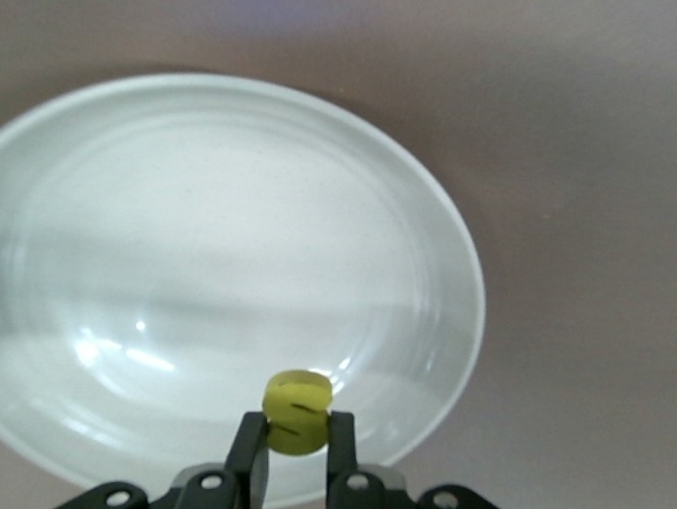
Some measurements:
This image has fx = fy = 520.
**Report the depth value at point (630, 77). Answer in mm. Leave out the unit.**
179

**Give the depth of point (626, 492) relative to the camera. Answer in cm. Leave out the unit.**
30

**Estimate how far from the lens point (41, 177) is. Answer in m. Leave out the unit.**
0.17

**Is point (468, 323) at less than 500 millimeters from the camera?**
yes

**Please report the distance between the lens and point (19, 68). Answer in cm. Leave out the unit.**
16

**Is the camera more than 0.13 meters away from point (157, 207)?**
yes

